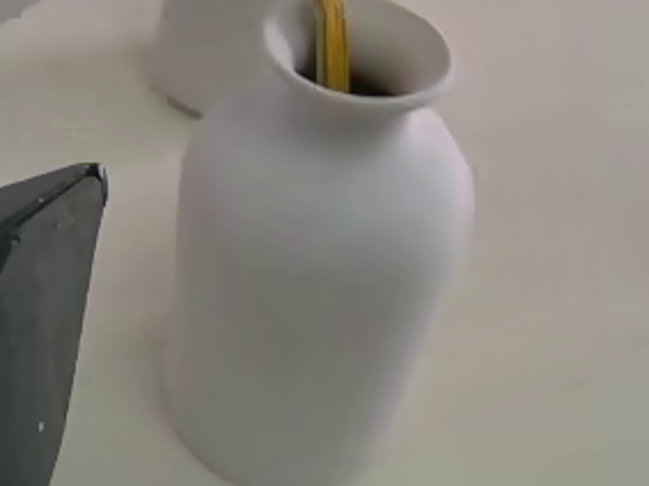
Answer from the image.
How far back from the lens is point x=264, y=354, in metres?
I'd estimate 0.232m.

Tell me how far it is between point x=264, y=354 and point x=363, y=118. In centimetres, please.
Just about 6.9cm.

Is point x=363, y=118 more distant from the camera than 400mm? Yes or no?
no

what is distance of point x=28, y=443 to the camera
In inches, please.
It's roughly 3.1in from the lens.

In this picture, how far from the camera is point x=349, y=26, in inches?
I'd say 8.7in.

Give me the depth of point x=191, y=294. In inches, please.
It's roughly 9.4in from the lens.

